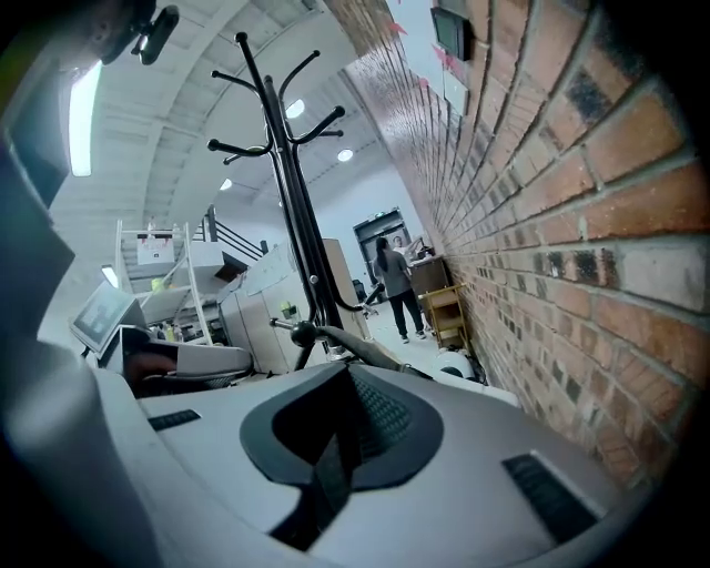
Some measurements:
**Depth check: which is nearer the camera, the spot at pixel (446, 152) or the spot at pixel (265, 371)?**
spot at pixel (446, 152)

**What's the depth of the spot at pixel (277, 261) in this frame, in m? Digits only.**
1.90

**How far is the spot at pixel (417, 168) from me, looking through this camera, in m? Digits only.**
1.25

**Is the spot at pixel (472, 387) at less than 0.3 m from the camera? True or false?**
true

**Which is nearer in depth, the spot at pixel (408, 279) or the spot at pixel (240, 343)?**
spot at pixel (408, 279)

